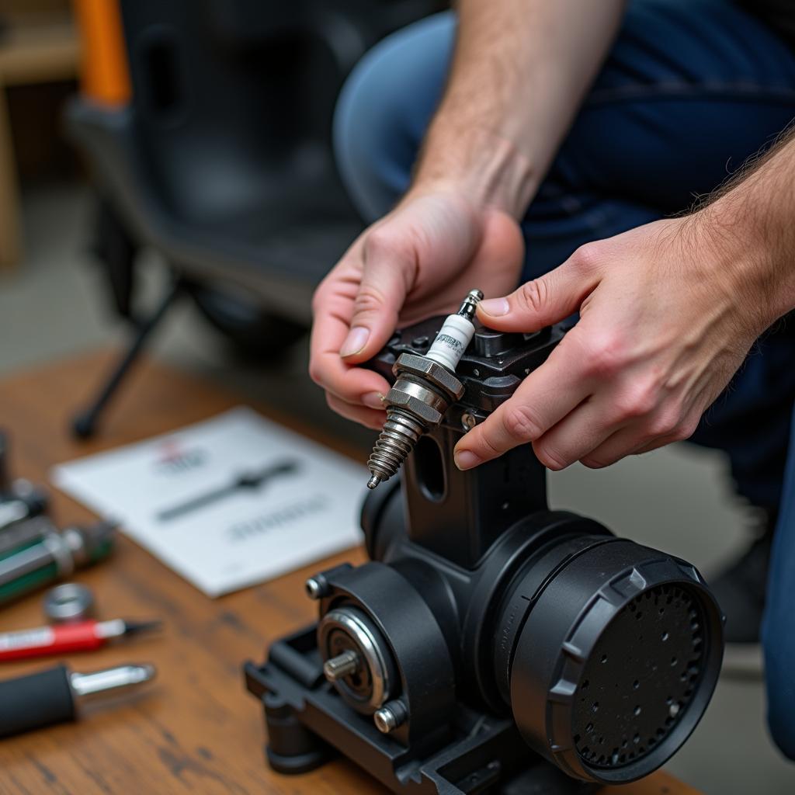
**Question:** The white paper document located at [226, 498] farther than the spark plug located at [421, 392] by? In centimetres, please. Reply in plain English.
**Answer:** 36.8 cm more distance.

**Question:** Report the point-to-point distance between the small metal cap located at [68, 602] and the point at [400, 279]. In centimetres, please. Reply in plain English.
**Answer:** Estimated: 27.5 cm.

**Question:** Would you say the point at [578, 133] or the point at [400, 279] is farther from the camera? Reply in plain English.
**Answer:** That's the point at [578, 133].

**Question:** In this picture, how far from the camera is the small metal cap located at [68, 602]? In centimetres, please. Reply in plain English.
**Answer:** 83.8 cm, roughly.

